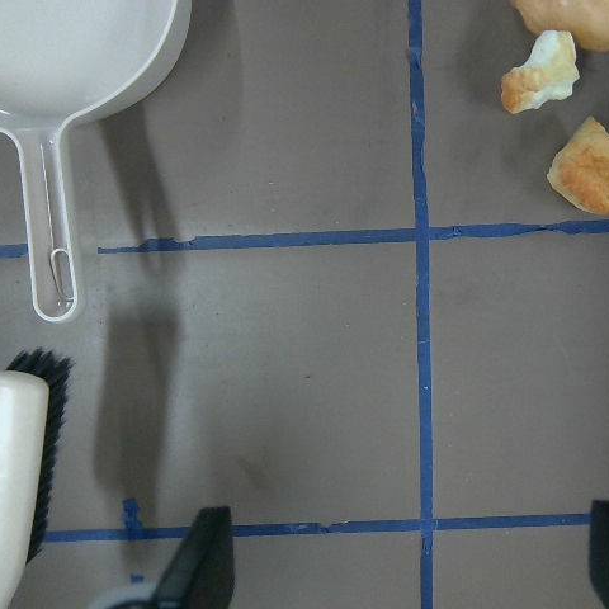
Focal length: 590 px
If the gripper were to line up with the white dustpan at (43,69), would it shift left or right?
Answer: left
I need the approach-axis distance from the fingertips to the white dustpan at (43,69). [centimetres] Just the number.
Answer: 26.7
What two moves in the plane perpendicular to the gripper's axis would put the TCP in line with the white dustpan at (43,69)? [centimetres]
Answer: left by 23.3 / up by 19.2
